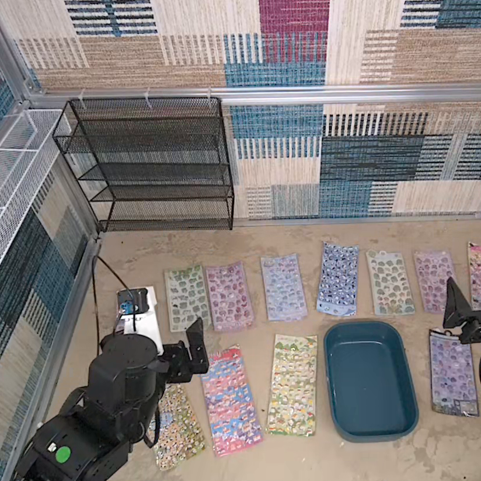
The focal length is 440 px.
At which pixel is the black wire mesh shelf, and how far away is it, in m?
(140, 162), 1.120 m
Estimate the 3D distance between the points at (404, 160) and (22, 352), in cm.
98.8
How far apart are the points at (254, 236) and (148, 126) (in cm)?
37.8
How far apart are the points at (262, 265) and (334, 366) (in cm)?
32.8
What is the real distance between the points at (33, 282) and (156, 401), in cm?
61.1
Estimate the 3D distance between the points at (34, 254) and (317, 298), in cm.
64.9
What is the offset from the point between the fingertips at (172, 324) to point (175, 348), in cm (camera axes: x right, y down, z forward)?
3.2, 1.8, -10.5
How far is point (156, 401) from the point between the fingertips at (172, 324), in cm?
16.5
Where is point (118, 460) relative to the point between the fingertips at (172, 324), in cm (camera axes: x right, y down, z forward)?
-0.1, 11.8, -21.4
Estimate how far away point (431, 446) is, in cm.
85.4
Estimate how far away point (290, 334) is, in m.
1.016
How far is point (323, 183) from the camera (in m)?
1.182
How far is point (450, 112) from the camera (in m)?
1.030
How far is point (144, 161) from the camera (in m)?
1.115
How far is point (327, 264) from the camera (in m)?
1.130
